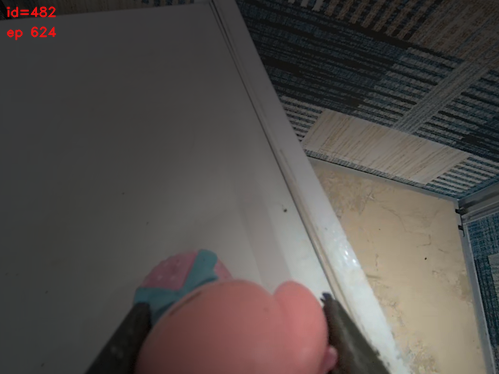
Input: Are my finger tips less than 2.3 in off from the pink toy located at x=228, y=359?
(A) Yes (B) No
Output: A
